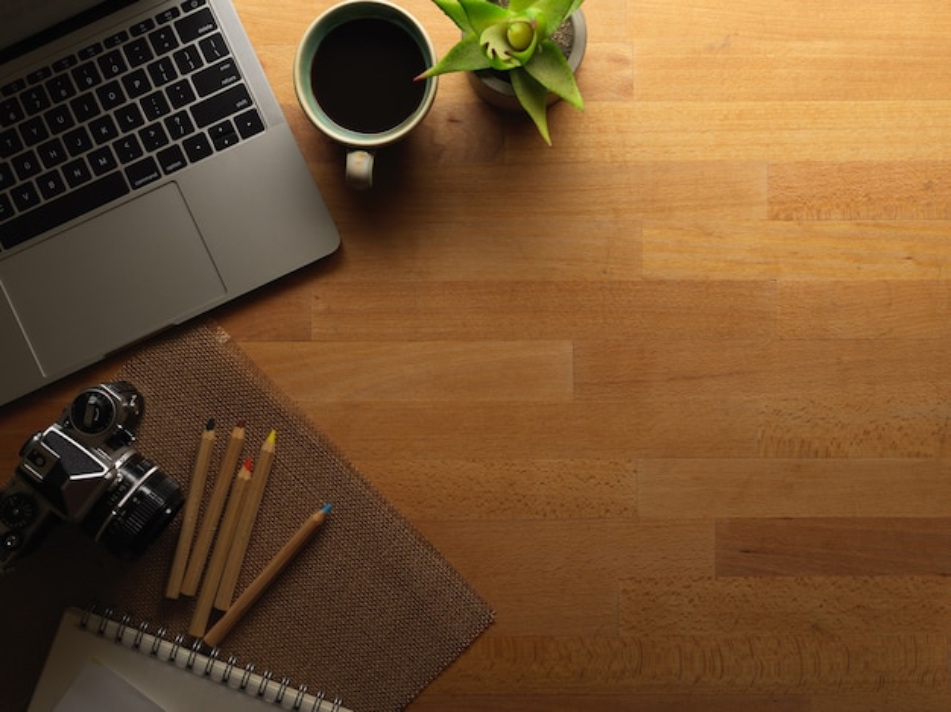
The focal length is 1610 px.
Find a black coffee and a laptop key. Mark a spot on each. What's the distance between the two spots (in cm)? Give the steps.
Black coffee: at (368, 75), depth ≈ 106.3 cm
Laptop key: at (221, 105), depth ≈ 108.0 cm
Gap in the image plane ≈ 10.2 cm
Depth gap = 108.0 − 106.3 = 1.7 cm
Total distance = √(gap in the image plane² + depth gap²) = √(10.2² + 1.7²) = 10.3 cm
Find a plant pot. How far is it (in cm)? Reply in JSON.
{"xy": [502, 82], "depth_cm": 104.4}
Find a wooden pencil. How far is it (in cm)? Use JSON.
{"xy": [246, 524], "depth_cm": 111.6}
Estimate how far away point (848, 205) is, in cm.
111.2
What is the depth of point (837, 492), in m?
1.117
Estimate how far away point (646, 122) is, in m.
1.108
